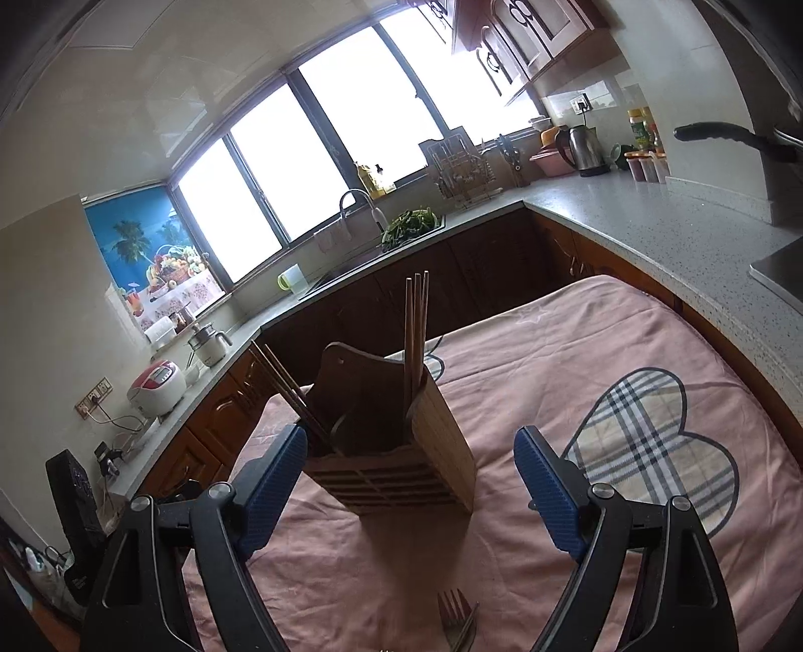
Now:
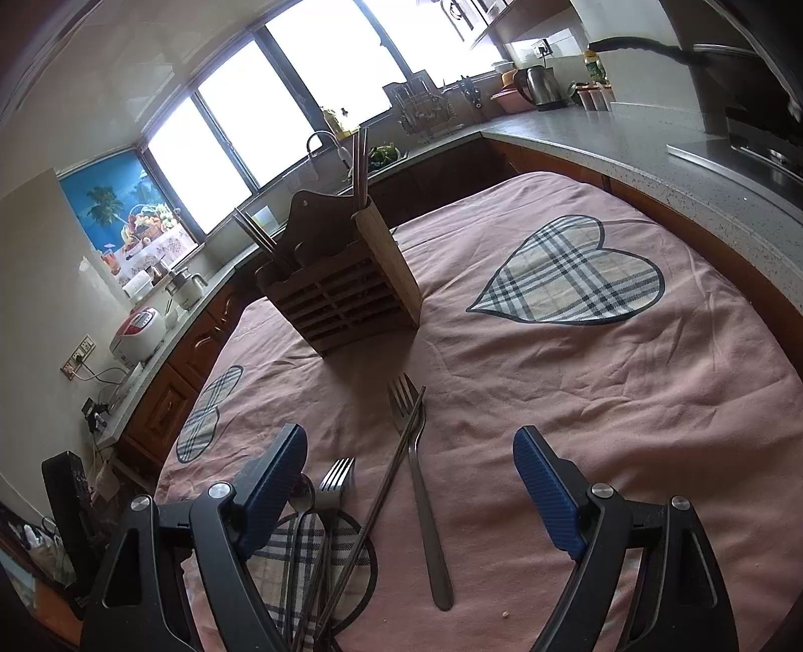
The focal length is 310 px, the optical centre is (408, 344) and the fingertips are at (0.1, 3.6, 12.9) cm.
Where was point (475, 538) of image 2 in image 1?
out of view
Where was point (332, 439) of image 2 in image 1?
[375, 629]
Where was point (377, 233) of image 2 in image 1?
[433, 419]
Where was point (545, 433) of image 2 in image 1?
out of view
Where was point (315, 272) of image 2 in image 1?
[357, 462]
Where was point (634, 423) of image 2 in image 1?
out of view
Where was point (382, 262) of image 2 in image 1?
[438, 462]
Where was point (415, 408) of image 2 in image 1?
[467, 626]
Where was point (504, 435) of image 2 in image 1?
out of view
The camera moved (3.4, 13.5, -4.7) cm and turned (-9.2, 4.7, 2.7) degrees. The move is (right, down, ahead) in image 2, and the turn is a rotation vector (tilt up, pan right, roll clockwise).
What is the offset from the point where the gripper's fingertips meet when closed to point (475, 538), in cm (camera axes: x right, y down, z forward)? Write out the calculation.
Match in image 1: out of view, so can't triangulate
Depth by eye ≈ 15.4 cm
Right of the camera ≈ 4.0 cm
Down from the camera ≈ 11.5 cm
From the fingertips = (right, down, depth) − fingertips = (4.0, 11.5, 15.4) − (0.1, 3.6, 12.9) = (3.9, 7.9, 2.5) cm
Would closing now pinch that exact spot? no
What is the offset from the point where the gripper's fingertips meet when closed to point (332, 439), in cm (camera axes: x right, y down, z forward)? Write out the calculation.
Match in image 1: (375, 629)
Lens distortion: too large to triangulate
Depth by eye ≈ 26.9 cm
Right of the camera ≈ -6.9 cm
Down from the camera ≈ 8.7 cm
From the fingertips = (right, down, depth) − fingertips = (-6.9, 8.7, 26.9) − (0.1, 3.6, 12.9) = (-7.0, 5.1, 14.0) cm
Would closing now pinch that exact spot? no
